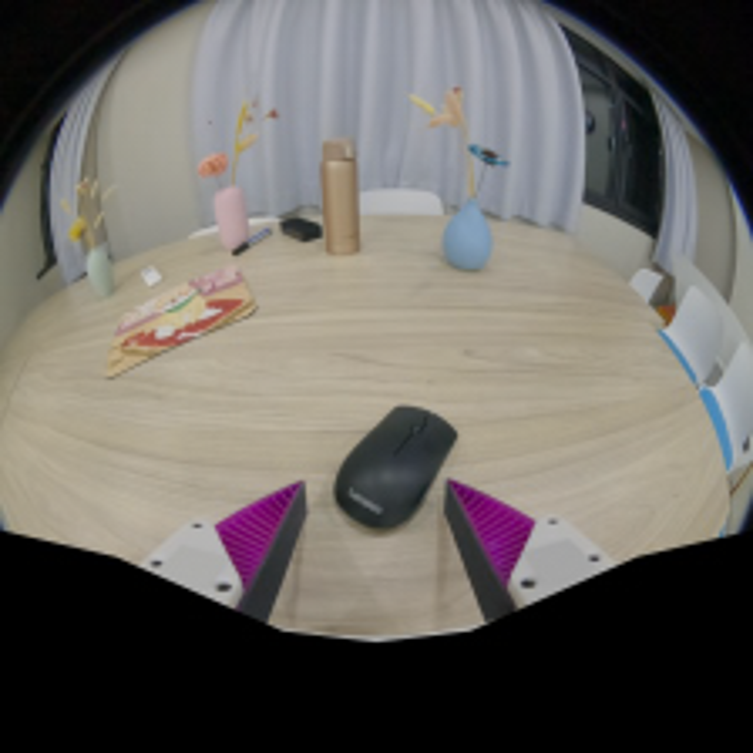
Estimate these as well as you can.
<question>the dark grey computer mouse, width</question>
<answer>0.055 m or so.</answer>
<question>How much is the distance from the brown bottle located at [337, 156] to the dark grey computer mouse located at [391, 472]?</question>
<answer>Approximately 0.457 m.</answer>
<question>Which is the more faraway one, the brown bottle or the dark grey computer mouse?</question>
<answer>Probably the brown bottle.</answer>
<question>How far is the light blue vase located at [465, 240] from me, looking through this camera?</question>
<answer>The camera is 0.415 m from the light blue vase located at [465, 240].</answer>
